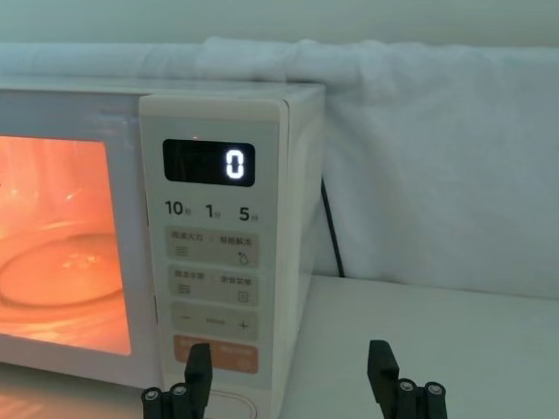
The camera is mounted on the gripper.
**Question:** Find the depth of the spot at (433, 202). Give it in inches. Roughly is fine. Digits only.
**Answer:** 19

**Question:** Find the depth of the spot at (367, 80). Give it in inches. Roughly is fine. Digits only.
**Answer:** 18

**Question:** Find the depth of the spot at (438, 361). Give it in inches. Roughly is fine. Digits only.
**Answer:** 15

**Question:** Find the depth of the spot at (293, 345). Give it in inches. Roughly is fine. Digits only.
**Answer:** 14

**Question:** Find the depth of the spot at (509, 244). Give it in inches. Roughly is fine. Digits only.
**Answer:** 19

